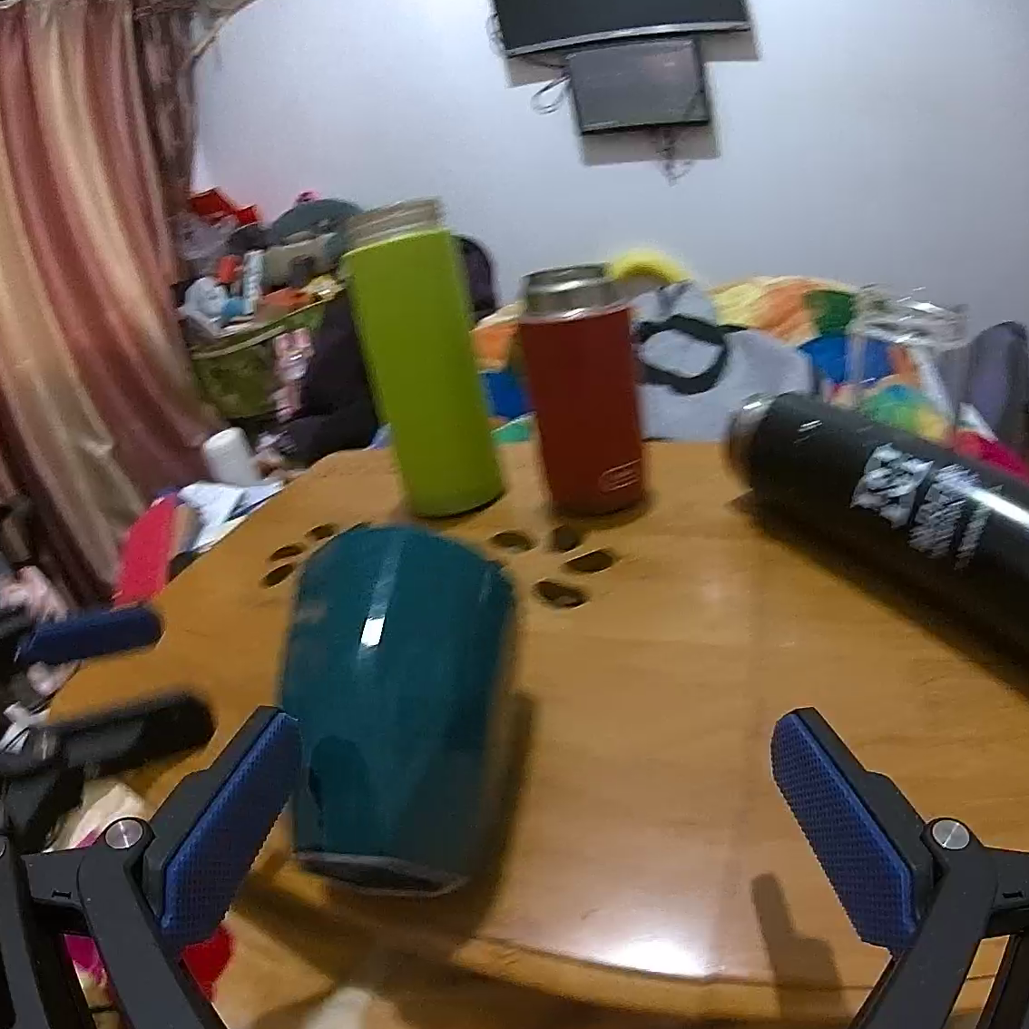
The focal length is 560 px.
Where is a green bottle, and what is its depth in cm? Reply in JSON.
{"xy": [400, 269], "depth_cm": 25.4}
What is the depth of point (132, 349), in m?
1.433
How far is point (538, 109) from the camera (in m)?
1.334
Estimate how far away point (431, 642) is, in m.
0.135
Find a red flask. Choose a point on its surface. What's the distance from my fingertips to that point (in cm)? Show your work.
Where the fingertips would meet: at (536, 712), depth ~ 12.9 cm
Red flask: at (577, 347), depth ~ 25.2 cm
Forward = object depth - fingertip depth = 25.2 - 12.9 = 12.3 cm
Right of the fingertips ~ 2.0 cm
Down from the fingertips ~ -13.6 cm
Total distance = sqrt(forward**2 + right**2 + down**2) = sqrt(12.3**2 + 2.0**2 + (-13.6)**2) = 18.4 cm
